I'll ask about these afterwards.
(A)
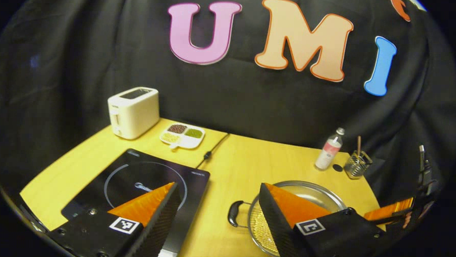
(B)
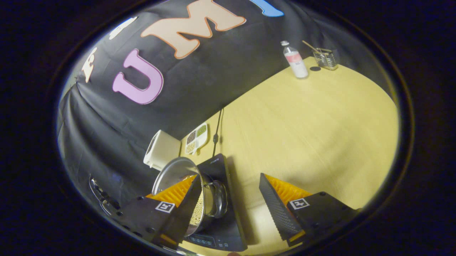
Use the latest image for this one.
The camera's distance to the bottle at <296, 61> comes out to 28.9 cm.
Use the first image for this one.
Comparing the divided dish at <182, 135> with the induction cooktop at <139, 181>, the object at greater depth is the divided dish.
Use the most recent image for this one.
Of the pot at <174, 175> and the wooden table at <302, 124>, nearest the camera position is the wooden table.
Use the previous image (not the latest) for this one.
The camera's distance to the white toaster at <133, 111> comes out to 50.1 cm.
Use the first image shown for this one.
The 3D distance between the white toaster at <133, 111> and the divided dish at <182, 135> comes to 21.7 cm.
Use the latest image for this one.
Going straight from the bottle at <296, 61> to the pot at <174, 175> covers 62.4 cm.
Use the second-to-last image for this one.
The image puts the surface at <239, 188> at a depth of 43.0 cm.
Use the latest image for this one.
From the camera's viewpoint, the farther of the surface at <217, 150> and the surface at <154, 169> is the surface at <154, 169>.
